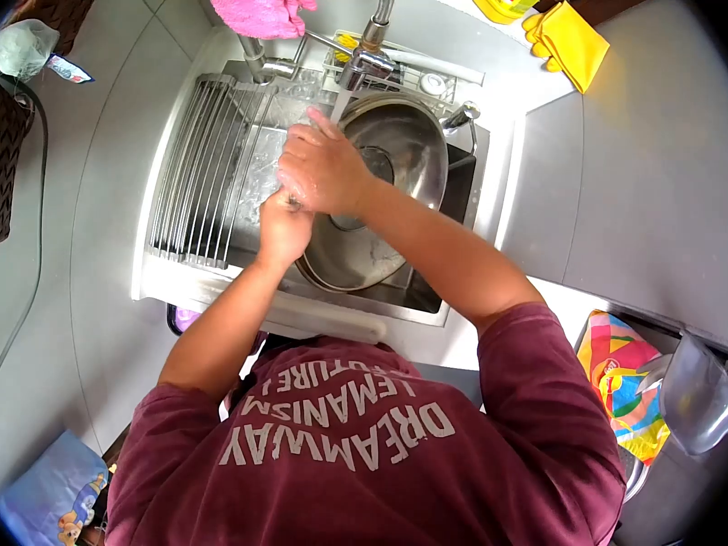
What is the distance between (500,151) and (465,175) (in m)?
0.102

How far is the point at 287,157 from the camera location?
0.981 feet

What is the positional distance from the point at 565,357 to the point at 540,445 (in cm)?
9.0

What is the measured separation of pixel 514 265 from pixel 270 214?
28.7 cm

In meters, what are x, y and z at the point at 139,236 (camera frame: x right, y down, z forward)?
(-0.421, -0.069, 0.399)

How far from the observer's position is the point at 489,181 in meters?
0.528

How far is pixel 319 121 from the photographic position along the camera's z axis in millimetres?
294

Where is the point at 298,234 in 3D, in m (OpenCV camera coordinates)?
(-0.080, -0.047, 0.334)

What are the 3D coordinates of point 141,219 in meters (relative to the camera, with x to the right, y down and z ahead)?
(-0.413, -0.099, 0.394)

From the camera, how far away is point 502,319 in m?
0.250

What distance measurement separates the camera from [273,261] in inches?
12.70

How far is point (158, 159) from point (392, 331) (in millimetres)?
574

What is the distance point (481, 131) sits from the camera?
513 mm

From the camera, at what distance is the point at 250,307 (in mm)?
306

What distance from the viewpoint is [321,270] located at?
1.458 ft

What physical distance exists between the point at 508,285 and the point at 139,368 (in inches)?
27.18

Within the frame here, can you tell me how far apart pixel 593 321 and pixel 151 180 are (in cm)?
113.4

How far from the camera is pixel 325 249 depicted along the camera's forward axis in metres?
0.438
